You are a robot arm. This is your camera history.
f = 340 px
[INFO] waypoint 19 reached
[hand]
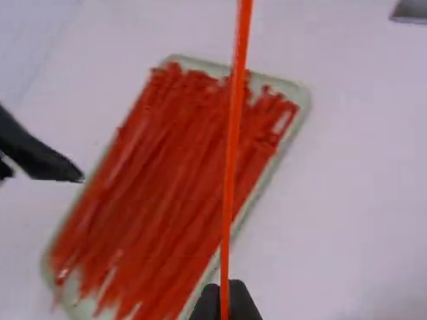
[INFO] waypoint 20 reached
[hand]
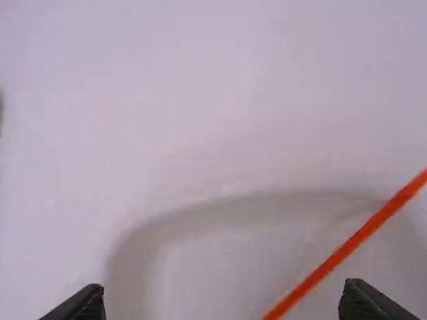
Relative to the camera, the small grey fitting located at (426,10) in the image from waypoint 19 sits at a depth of 34 cm.
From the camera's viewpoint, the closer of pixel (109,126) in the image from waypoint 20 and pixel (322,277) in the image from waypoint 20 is pixel (322,277) in the image from waypoint 20.
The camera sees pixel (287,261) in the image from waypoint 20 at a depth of 21 cm.
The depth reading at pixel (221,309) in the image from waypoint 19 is 7 cm.
